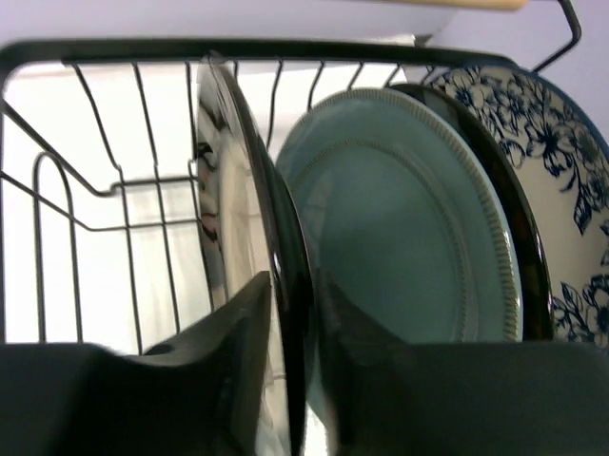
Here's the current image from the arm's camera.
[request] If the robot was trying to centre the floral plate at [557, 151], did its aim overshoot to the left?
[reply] Yes.
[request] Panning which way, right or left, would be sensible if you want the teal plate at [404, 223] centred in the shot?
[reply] Right.
